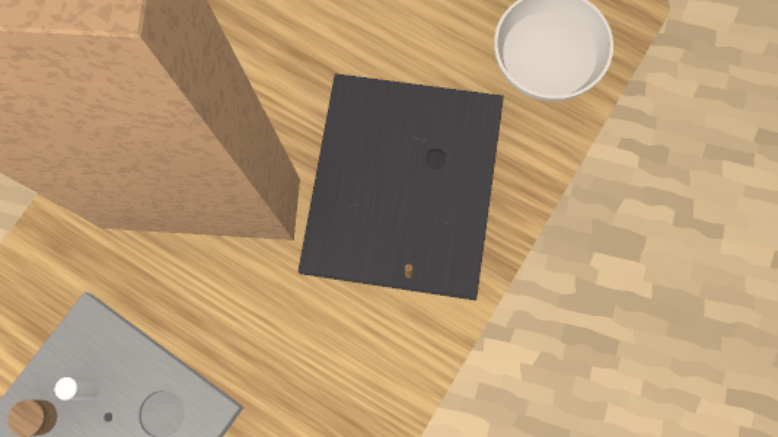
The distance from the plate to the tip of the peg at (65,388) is 27 millimeters.
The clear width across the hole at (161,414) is 24 millimeters.
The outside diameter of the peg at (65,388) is 11 millimeters.
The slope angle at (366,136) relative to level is 0 deg.
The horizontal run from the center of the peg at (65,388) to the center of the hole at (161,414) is 42 millimeters.
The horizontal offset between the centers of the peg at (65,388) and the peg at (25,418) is 29 millimeters.
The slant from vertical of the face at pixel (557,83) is 90 deg.
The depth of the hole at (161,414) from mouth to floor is 4 millimeters.
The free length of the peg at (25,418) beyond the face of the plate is 15 millimeters.
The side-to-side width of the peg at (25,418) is 18 millimeters.
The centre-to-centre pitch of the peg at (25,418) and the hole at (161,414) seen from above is 65 millimeters.
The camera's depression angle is 76 deg.
